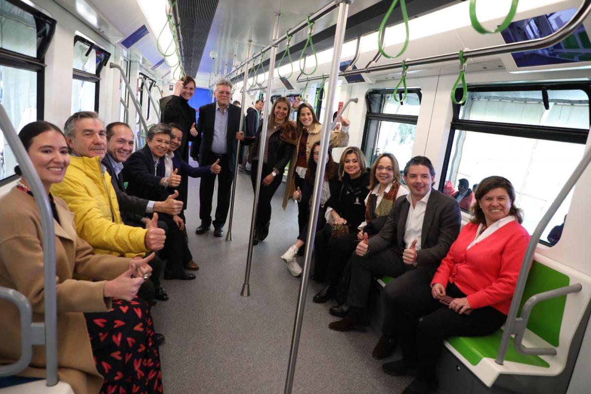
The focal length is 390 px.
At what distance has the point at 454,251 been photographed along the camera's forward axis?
2664 millimetres

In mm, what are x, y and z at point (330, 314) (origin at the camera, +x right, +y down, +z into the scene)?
(294, 981, 3260)

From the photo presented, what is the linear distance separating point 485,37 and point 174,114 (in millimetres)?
3196

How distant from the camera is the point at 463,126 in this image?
3941mm

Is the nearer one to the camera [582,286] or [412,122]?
[582,286]

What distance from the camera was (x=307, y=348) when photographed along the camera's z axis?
2758 millimetres

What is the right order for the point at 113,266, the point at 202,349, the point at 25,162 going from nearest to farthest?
the point at 25,162, the point at 113,266, the point at 202,349

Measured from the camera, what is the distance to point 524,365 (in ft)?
6.98

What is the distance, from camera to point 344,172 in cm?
381

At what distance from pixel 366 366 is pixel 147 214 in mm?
2091

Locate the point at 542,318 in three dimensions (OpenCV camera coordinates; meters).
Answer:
(1.49, 0.73, 2.35)

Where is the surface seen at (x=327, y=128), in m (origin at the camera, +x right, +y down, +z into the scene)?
(0.15, -0.33, 1.90)

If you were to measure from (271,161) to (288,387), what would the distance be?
2868 mm

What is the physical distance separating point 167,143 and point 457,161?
2924 mm

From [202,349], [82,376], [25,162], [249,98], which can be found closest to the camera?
[25,162]

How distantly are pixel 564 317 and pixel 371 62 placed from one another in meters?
2.11

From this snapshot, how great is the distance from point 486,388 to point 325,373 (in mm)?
937

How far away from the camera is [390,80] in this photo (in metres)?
5.19

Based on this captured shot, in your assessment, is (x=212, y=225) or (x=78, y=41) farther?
(x=212, y=225)

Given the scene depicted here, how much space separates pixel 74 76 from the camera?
4148mm

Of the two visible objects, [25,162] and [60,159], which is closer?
[25,162]

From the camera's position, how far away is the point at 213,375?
2.34m

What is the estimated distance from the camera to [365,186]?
3.66 m
